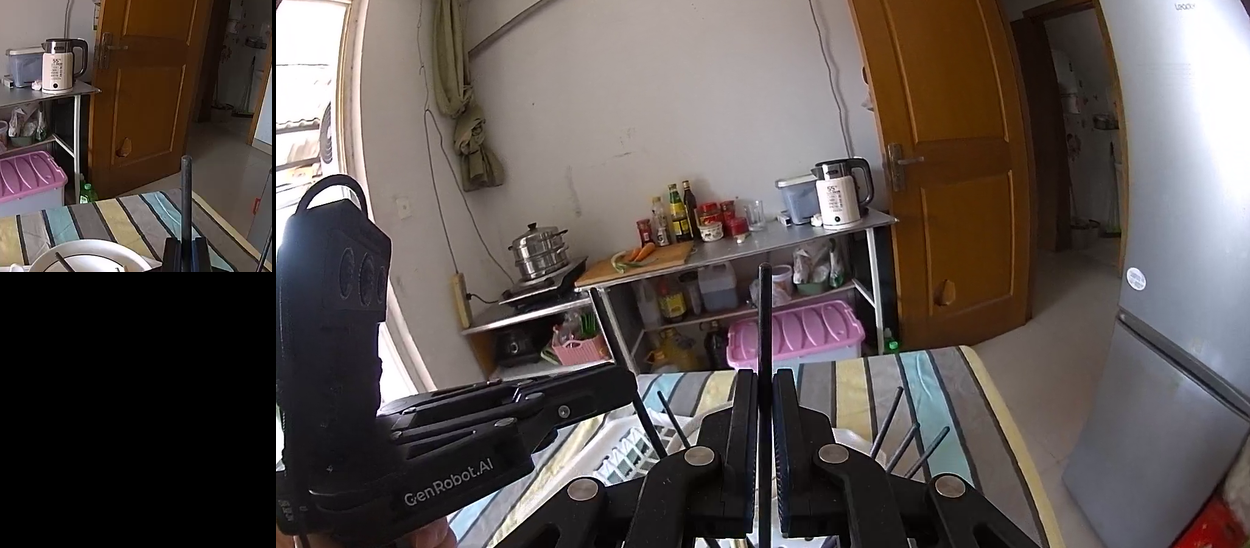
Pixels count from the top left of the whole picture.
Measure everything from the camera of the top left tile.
Question: For this image, determine the depth of the spot at (174, 177). Roughly is fine.
Answer: 7 feet

Question: Which is closer to the camera if you compare the spot at (206, 116) and the spot at (40, 155)?
Answer: the spot at (40, 155)

Question: 8 feet: is the spot at (227, 122) farther than that from the camera? Answer yes or no.
Answer: yes

Question: As seen in the photo, which lies farther from the camera: the spot at (195, 111) or the spot at (214, 215)?
Answer: the spot at (195, 111)

Question: The spot at (228, 81) — depth? Roughly is fine.
Answer: 12 feet

Question: how far is the spot at (206, 116) from the spot at (174, 177) in real life
Roughly is fine.
Answer: 5 feet

